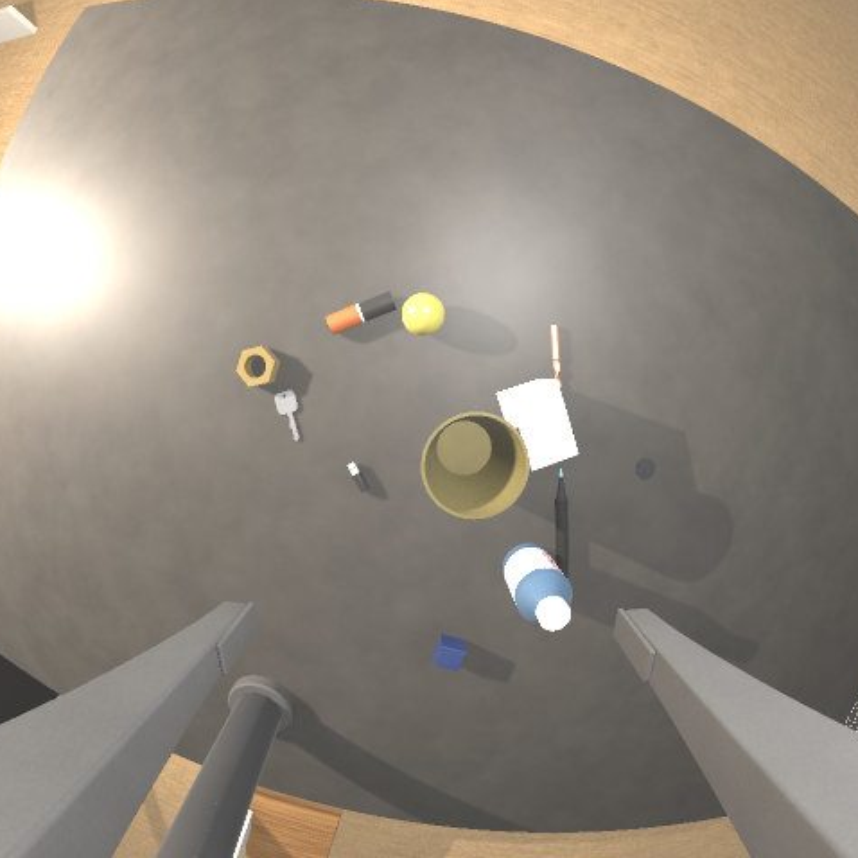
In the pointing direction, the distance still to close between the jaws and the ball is 14 inches.
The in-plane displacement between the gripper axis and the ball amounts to 1 inch left and 5 inches up.
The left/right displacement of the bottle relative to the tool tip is 4 inches right.
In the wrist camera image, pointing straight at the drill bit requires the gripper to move up.
